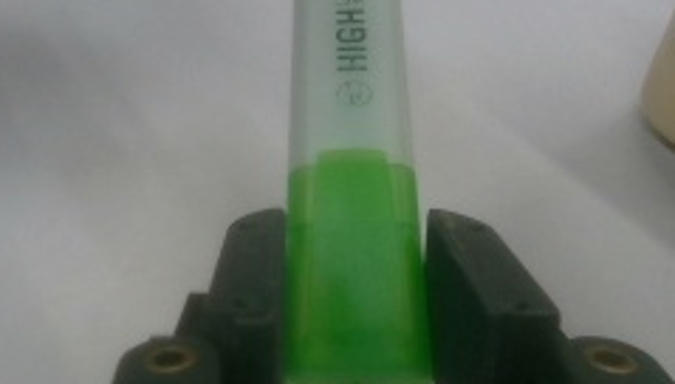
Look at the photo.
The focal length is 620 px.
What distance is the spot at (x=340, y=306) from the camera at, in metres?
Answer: About 0.079 metres.
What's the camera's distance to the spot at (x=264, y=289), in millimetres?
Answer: Close to 74 millimetres.
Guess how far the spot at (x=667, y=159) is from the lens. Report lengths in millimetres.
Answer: Its depth is about 227 millimetres.
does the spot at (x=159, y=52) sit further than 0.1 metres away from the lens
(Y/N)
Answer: Y.
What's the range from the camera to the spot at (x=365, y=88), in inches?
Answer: 3.9 inches from the camera.
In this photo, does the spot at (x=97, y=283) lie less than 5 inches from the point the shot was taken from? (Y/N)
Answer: N.
